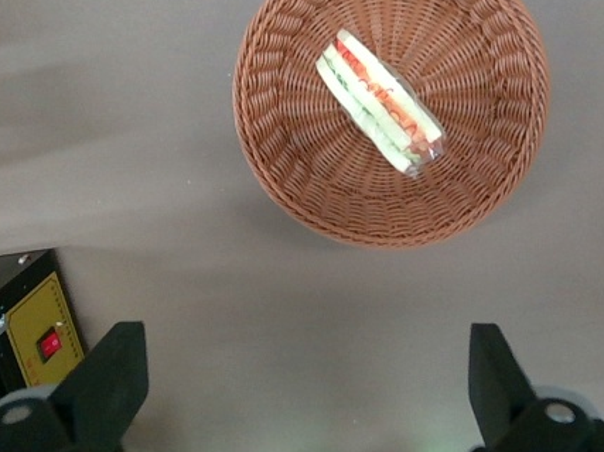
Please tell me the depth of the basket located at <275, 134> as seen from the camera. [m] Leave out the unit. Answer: 0.551
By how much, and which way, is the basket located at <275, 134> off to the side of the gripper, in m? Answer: 0.064 to the left
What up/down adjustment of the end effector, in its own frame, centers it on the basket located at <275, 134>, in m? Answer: 0.008 up
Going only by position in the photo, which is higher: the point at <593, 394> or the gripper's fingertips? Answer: the gripper's fingertips
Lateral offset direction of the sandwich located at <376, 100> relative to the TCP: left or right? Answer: right
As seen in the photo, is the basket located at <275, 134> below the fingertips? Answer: no
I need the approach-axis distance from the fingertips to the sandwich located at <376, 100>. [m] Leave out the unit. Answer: 0.323
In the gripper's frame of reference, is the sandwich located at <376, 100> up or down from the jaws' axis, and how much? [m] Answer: 0.047 up
